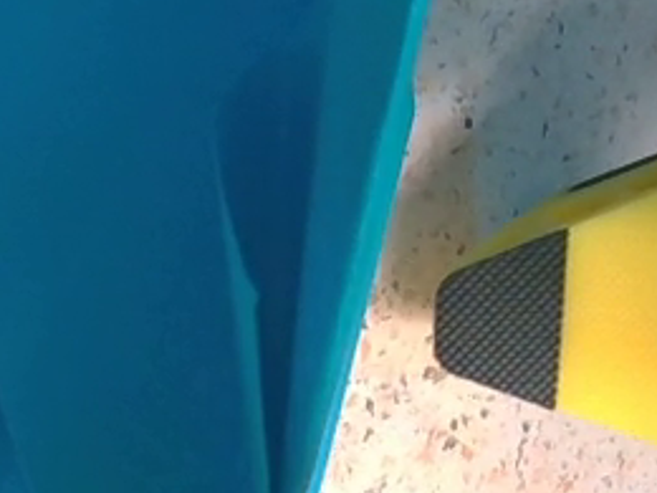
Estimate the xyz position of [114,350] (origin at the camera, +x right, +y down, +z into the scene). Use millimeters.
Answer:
(-24, 12, 110)

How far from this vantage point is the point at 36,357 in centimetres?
11.1

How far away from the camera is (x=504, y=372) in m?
0.16

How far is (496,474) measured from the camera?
194mm

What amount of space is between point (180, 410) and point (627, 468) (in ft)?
0.49

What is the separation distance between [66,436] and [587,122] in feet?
0.42

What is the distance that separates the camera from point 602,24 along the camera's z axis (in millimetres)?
199

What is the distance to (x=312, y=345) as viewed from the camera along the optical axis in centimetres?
10.1

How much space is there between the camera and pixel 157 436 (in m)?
0.11

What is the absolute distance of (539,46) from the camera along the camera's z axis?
18.7 cm

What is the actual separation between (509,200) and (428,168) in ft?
0.08

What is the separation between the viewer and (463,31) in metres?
0.17

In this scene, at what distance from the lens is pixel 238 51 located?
11.4 cm

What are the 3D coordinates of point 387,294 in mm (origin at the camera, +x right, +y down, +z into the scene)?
(10, 8, 167)

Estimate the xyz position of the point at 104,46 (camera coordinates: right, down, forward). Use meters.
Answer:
(-0.026, -0.023, 0.112)
